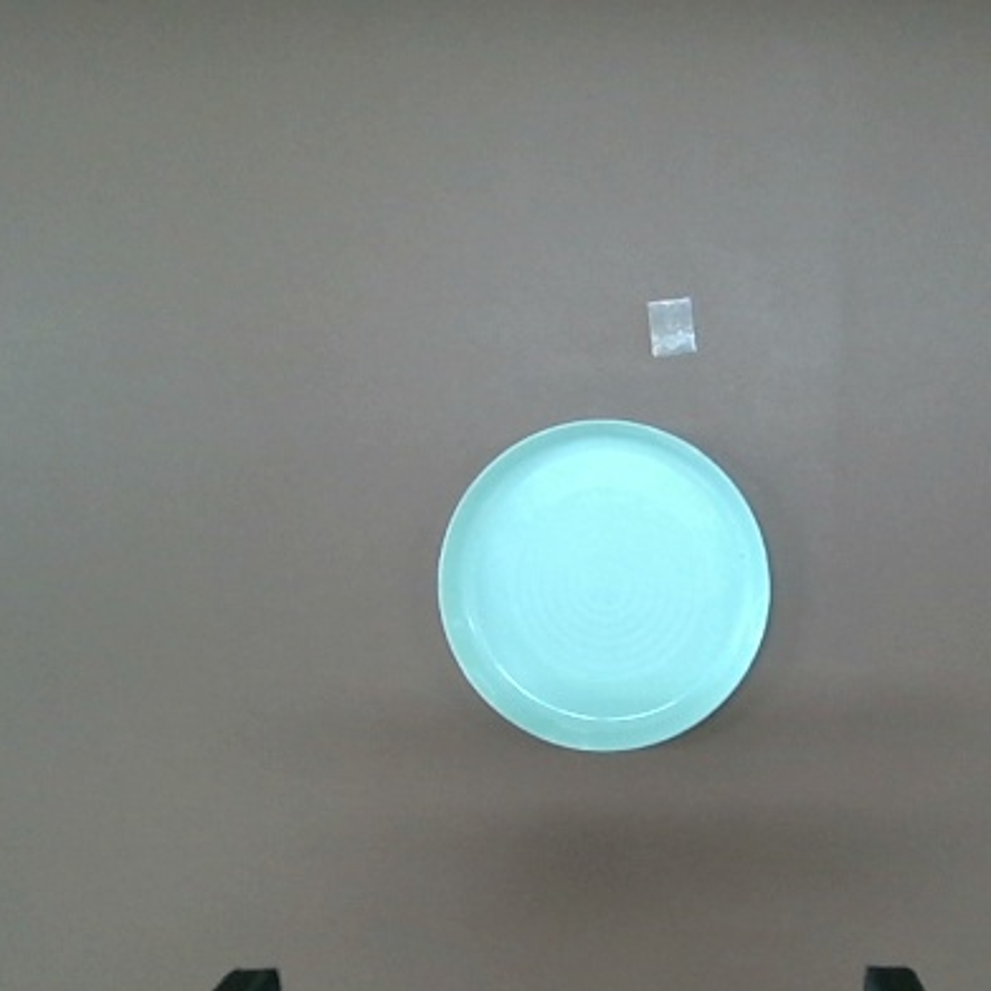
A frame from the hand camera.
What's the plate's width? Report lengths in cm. 18.5 centimetres.
